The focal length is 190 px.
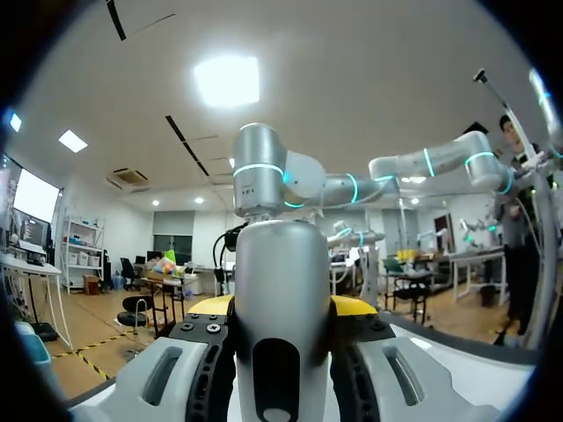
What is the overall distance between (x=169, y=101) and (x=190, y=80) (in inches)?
16.01

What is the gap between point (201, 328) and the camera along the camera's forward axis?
65mm

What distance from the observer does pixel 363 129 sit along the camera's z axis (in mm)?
2264

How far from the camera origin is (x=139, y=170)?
270.8 centimetres

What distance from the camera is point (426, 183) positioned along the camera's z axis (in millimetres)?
3594

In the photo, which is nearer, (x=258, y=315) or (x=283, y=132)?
(x=258, y=315)

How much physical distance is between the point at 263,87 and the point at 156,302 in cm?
378.4

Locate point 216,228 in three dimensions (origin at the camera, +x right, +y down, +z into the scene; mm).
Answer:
(-1899, 287, 4888)

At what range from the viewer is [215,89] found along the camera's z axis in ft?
4.731

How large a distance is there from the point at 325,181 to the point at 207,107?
206.1 centimetres

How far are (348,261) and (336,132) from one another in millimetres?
3427

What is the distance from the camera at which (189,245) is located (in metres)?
4.752

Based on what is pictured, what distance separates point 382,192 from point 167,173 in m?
3.724

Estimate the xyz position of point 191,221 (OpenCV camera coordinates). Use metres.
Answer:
(-2.708, 0.122, 4.865)

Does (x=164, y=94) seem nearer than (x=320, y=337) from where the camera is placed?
No

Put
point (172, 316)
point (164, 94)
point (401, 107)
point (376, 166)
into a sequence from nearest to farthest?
point (376, 166)
point (164, 94)
point (401, 107)
point (172, 316)

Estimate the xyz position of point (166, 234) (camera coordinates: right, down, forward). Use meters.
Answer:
(-3.532, 0.492, 4.708)

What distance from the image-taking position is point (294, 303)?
74 mm

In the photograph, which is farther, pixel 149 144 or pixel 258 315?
pixel 149 144

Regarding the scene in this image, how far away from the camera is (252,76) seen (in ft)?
4.492

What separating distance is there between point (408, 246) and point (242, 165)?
16.588ft

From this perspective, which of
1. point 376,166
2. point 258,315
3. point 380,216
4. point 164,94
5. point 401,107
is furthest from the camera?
point 380,216

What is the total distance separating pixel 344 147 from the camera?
8.867ft
